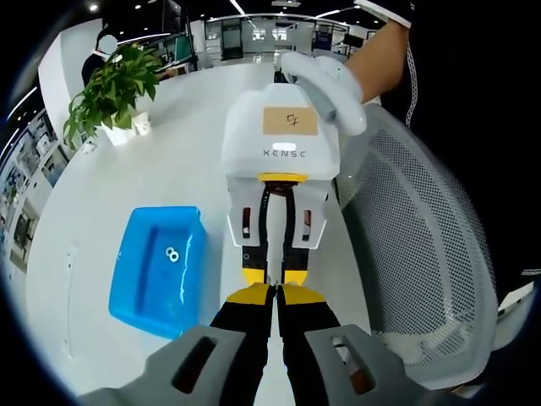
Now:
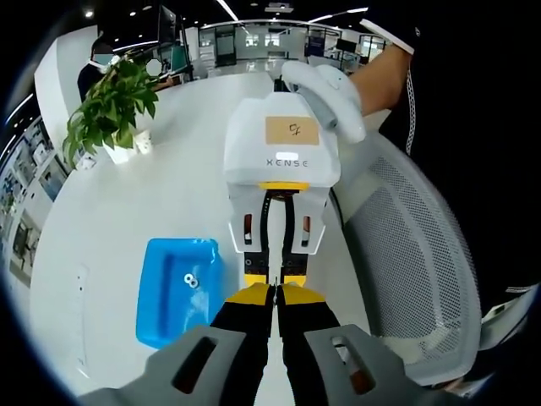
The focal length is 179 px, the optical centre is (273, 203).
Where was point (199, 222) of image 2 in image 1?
[189, 197]
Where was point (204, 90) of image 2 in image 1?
[208, 79]
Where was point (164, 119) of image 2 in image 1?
[165, 104]
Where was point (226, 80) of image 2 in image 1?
[231, 70]
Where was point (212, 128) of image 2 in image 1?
[212, 110]
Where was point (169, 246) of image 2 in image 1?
[152, 216]
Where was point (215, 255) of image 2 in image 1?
[198, 225]
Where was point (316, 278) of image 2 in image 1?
[310, 260]
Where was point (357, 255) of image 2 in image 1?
[358, 239]
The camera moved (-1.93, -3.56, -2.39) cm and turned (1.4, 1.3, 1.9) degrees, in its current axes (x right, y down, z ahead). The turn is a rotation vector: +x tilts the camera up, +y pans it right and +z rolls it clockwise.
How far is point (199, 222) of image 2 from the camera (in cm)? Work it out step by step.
In image 1: (189, 197)
Lens distortion: too large to triangulate
Depth by eye ≈ 31.7 cm
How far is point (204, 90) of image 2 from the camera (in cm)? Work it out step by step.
In image 1: (208, 79)
Lens distortion: too large to triangulate
Depth by eye ≈ 90.6 cm
